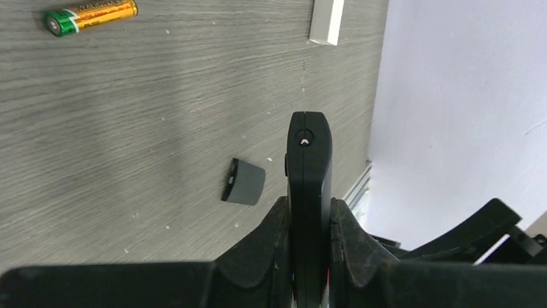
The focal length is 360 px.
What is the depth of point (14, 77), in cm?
14.7
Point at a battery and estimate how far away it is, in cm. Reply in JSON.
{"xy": [71, 19], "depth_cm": 15.4}
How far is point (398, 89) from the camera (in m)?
0.771
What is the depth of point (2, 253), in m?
0.156
